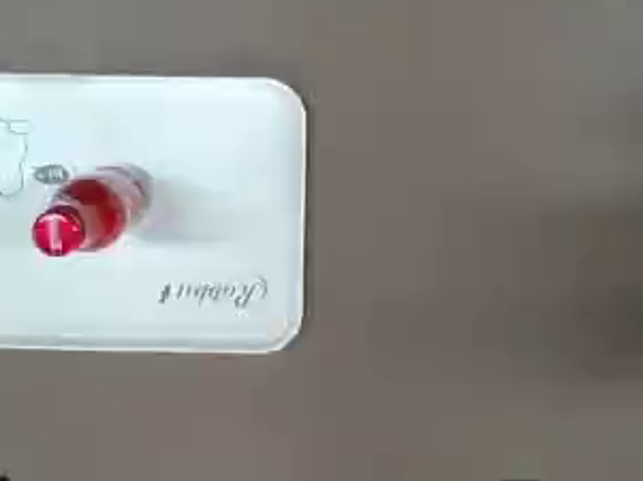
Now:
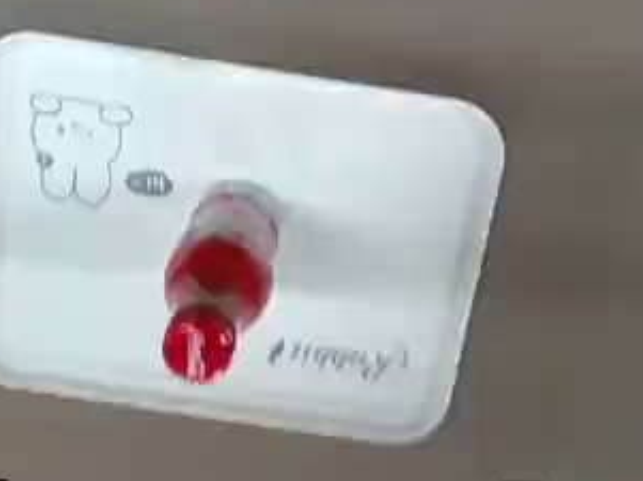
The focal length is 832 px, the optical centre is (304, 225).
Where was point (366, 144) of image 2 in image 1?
[206, 122]
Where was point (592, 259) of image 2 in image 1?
[393, 188]
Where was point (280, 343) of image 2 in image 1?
[168, 286]
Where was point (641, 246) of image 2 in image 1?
[428, 173]
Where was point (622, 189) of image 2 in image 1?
[404, 130]
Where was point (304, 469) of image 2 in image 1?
[202, 389]
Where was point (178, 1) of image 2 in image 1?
[55, 37]
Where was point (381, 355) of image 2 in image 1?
[246, 286]
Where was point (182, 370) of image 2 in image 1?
[49, 251]
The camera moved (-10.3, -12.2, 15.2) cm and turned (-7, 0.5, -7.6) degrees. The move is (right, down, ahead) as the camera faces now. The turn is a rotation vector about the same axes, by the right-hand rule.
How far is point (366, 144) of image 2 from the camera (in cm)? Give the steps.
In image 1: (206, 122)
Lens distortion: small
Corrected for the turn = (206, 122) rotated by (7, -0.5, 7.6) degrees = (218, 4)
Parallax in x = 218 − 366 = -148 px
Pixels from centre = 218 − 304 = -86 px
Depth = (focal length × move right − pixels from centre × move ahead) ÷ parallax = (832 × (-10.3) − (-86) × 15.2) ÷ (-148) = (-8569.6 − (-1307.2)) ÷ (-148) = -7262.4 ÷ (-148) = 49.1 cm
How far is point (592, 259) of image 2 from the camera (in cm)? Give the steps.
In image 1: (393, 188)
Lens distortion: small
Corrected for the turn = (393, 188) rotated by (7, -0.5, 7.6) degrees = (398, 97)
Parallax in x = 398 − 592 = -194 px
Pixels from centre = 398 − 304 = 94 px
Depth = (focal length × move right − pixels from centre × move ahead) ÷ parallax = (832 × (-10.3) − 94 × 15.2) ÷ (-194) = (-8569.6 − 1428.8) ÷ (-194) = -9998.4 ÷ (-194) = 51.5 cm
